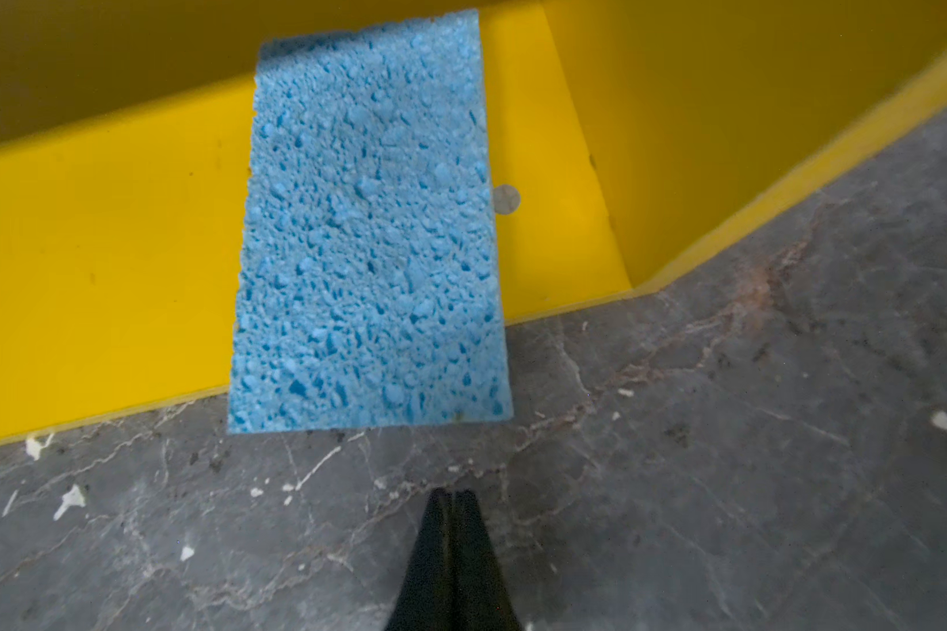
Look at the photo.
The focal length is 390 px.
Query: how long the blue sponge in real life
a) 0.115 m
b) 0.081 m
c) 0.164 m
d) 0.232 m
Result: a
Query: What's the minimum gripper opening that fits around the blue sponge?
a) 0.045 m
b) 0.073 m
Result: b
